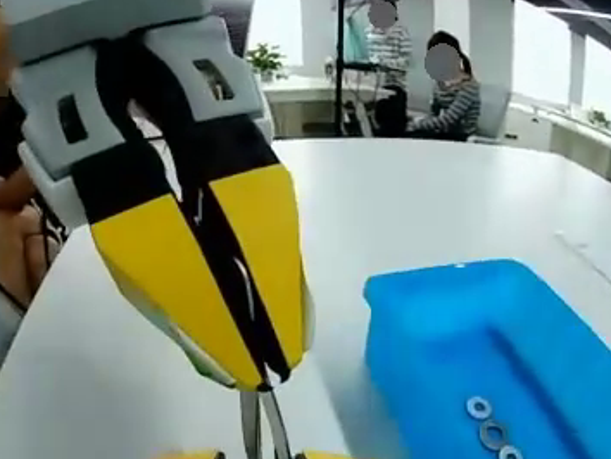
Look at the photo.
- Point 437,25 is how far from the camera (inches)? Answer in a sentence.
- From the viewpoint of this photo, point 437,25 is 147.1 in away.
- Is point 256,113 nearer the camera than point 363,6, or is it the reverse? Answer in a sentence.
- Between point 363,6 and point 256,113, the nearer to the camera turns out to be point 256,113.
- how far away is point 306,358 from the camera in this shot
(Unit: inches) Answer in a sentence.
- The camera's distance to point 306,358 comes out to 8.1 in.
